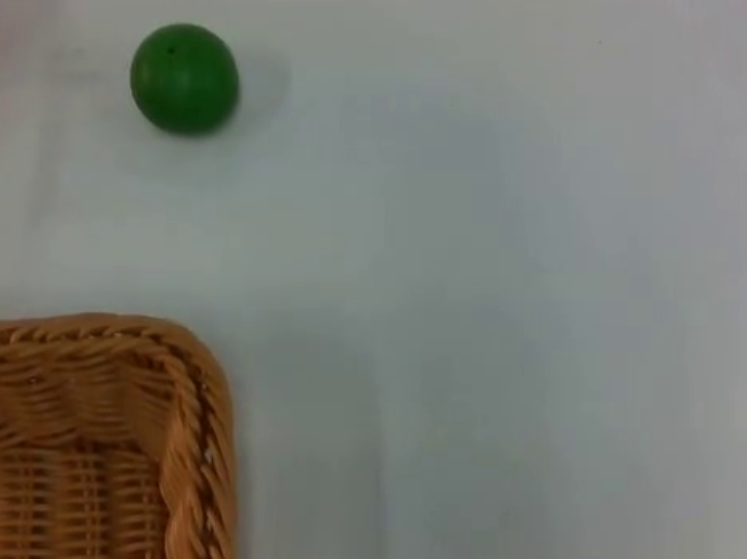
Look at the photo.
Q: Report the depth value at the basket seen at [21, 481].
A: Maybe 37.2cm.
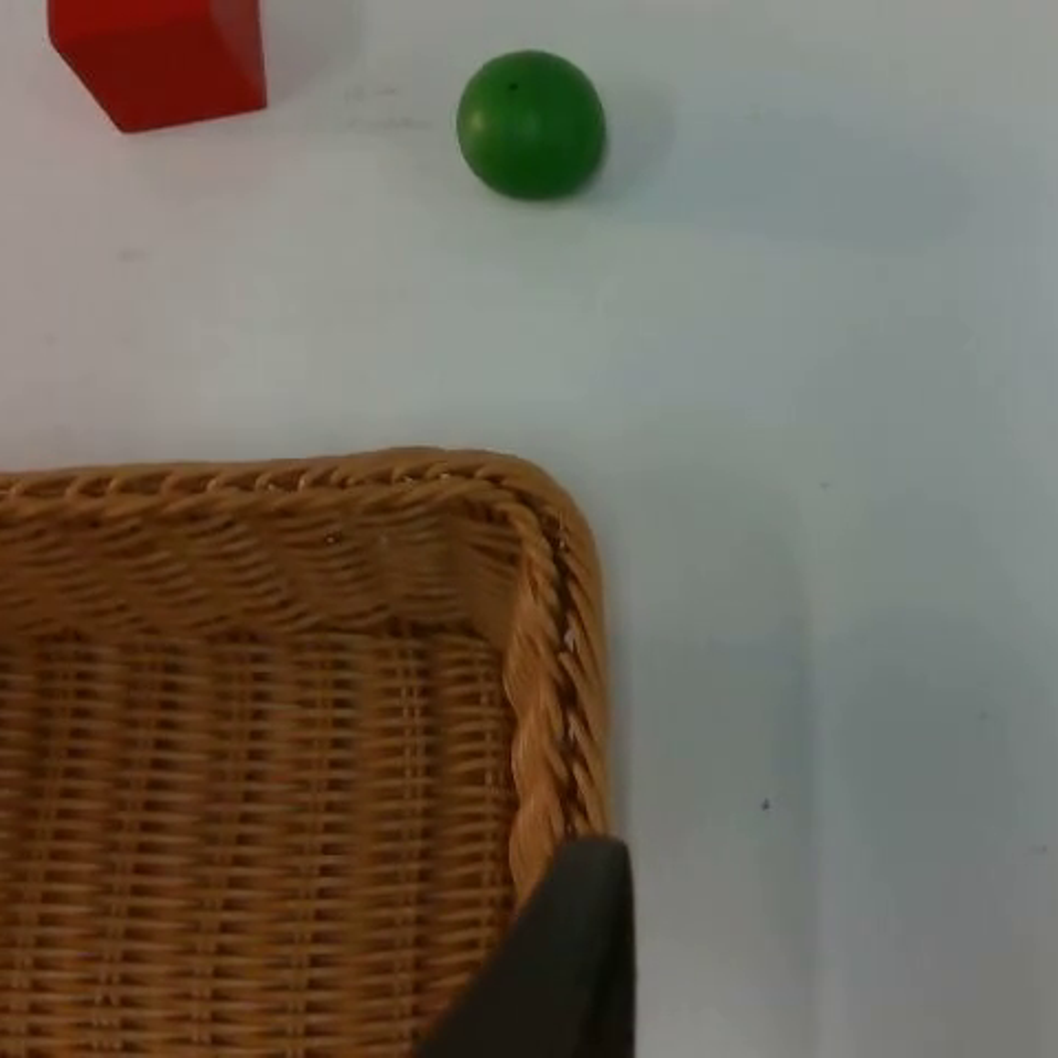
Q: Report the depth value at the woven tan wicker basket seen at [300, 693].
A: Maybe 37.3cm.
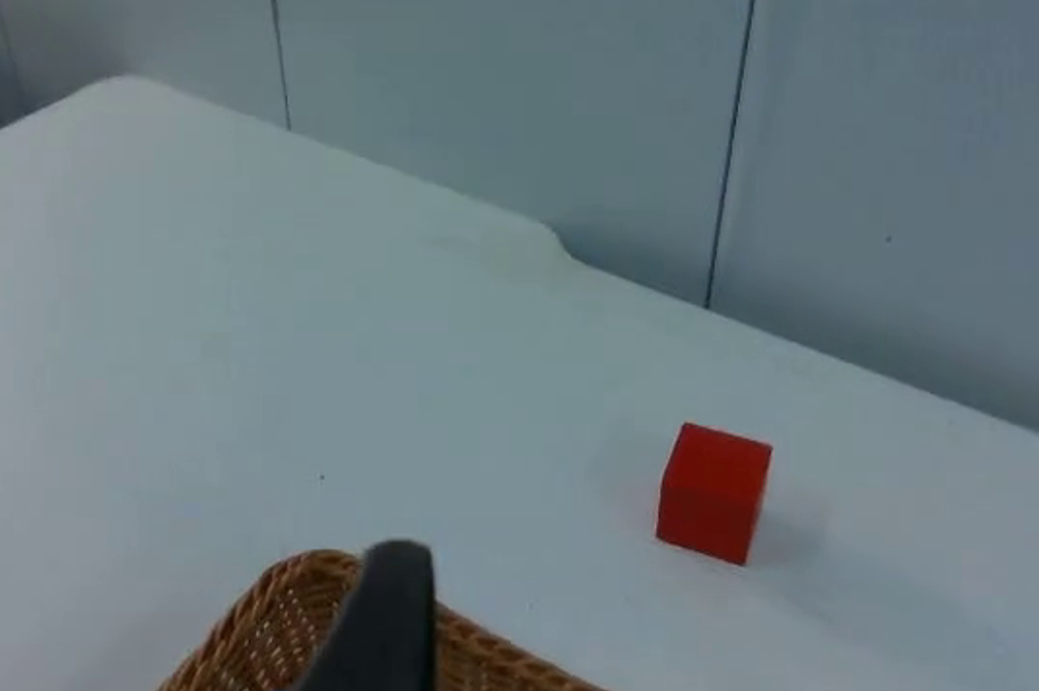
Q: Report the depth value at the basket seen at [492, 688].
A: Maybe 52.9cm.
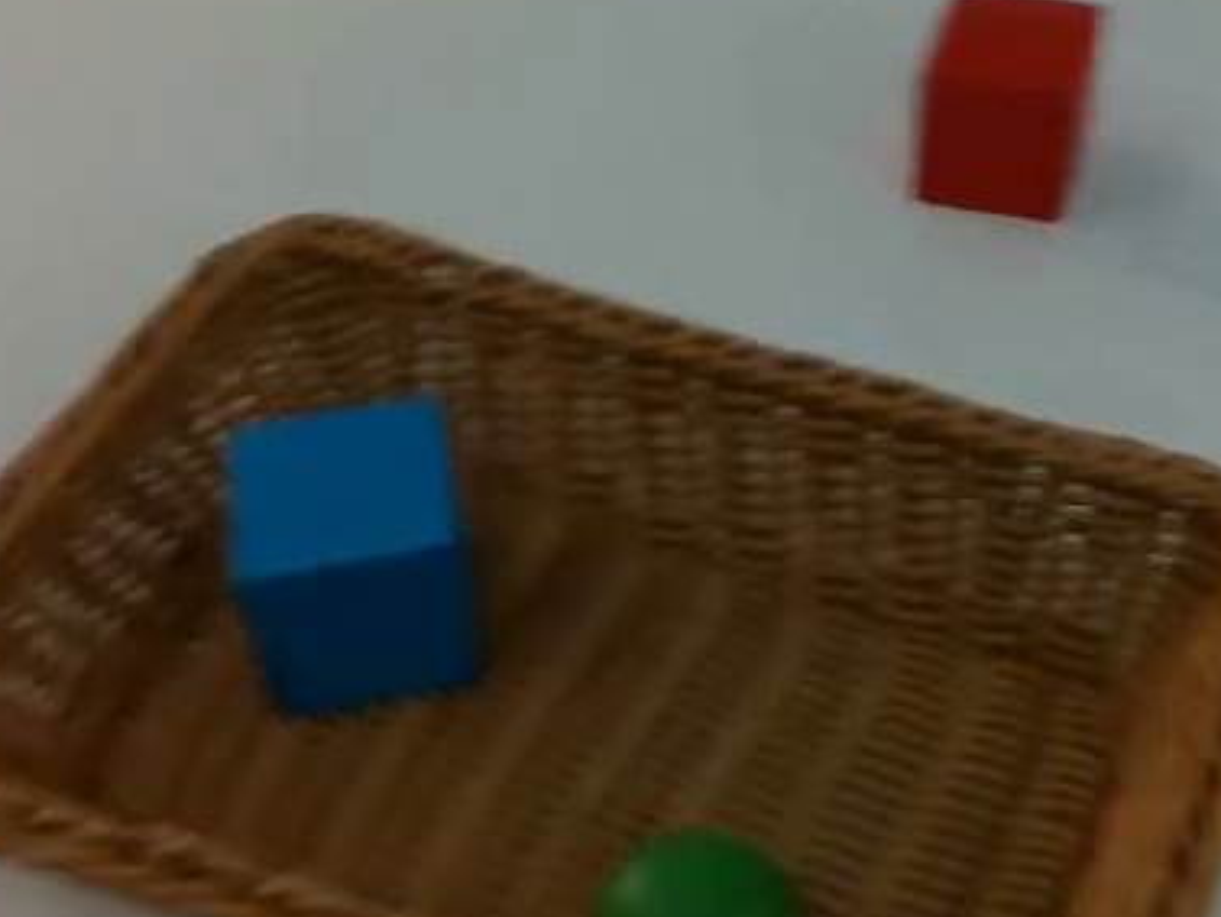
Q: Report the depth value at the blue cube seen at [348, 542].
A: Maybe 44.7cm.
